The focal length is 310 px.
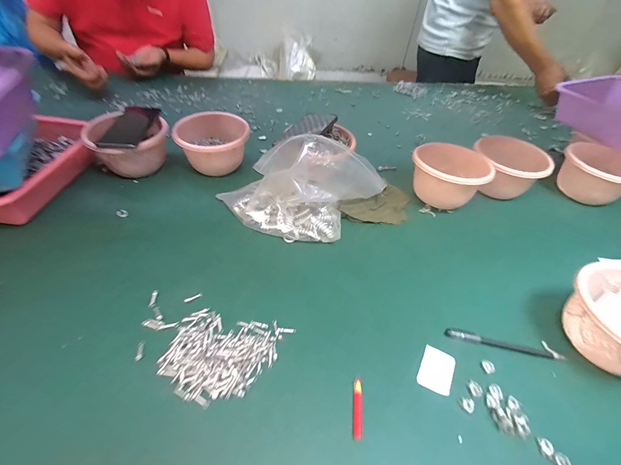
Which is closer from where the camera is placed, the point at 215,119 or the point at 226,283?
the point at 226,283

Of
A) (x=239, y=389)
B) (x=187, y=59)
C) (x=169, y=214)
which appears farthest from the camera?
(x=187, y=59)

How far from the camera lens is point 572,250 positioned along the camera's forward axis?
566mm

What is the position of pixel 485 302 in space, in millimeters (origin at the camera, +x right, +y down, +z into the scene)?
(266, 106, 470)

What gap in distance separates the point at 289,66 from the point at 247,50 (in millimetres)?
419

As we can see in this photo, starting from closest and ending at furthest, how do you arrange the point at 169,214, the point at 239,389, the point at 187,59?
the point at 239,389, the point at 169,214, the point at 187,59

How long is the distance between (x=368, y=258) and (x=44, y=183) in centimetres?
56.1

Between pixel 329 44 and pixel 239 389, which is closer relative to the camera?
pixel 239 389

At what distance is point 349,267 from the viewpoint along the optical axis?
1.748 feet

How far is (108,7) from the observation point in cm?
97.0

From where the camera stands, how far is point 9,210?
48.5 centimetres

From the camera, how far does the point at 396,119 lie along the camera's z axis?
0.906 metres

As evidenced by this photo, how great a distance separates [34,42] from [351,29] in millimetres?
1477

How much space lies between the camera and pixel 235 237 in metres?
0.558

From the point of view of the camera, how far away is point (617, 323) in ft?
1.421

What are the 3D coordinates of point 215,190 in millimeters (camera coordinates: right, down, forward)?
(-194, -87, 630)

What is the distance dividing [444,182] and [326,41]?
159.7 cm

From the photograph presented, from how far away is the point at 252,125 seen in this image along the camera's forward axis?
0.819m

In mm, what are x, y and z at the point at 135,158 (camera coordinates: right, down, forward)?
(-330, -140, 581)

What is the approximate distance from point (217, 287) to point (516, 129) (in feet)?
3.099

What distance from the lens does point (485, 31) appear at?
1.100m

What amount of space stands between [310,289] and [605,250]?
0.563 metres

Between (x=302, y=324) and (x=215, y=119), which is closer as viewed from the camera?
(x=302, y=324)
